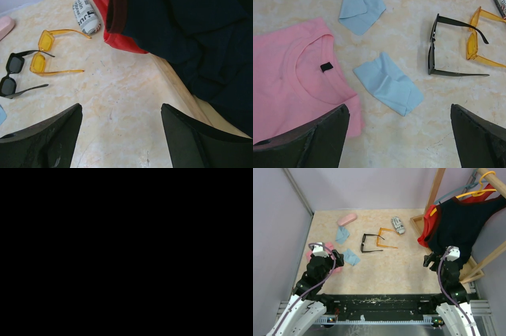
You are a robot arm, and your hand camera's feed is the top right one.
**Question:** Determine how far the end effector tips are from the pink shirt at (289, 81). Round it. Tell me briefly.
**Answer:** About 10 in.

